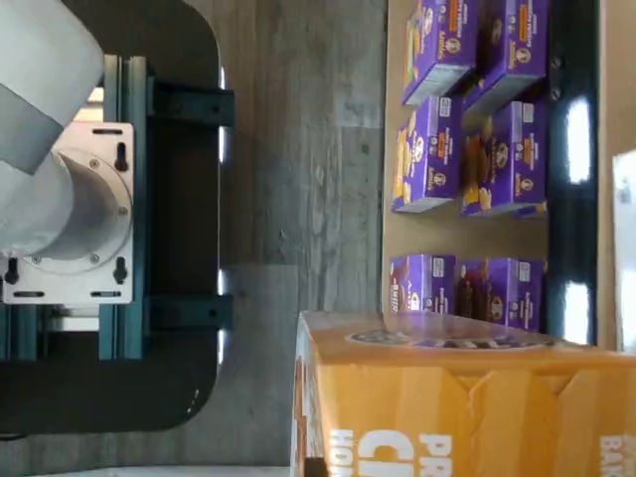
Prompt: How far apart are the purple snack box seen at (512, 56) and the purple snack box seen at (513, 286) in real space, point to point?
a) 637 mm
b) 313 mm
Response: b)

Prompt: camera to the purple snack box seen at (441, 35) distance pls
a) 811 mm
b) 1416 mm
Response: a)

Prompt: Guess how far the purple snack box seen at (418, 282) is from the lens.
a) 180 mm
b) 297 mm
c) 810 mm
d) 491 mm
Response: c)

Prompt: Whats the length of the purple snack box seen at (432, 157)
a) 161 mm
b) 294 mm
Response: a)

